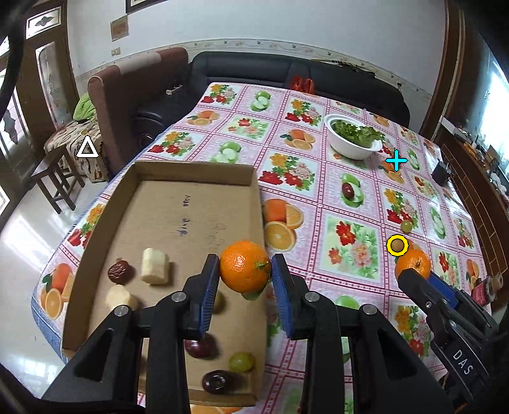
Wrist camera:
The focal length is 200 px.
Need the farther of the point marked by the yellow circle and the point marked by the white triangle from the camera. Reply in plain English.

Between the point marked by the white triangle and the point marked by the yellow circle, the one that lies farther from the camera is the point marked by the white triangle.

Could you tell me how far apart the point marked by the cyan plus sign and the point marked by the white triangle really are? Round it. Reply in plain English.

Going straight from the point marked by the cyan plus sign to the point marked by the white triangle covers 75 inches.

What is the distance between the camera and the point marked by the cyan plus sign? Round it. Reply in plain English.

The image puts the point marked by the cyan plus sign at a depth of 15 inches.

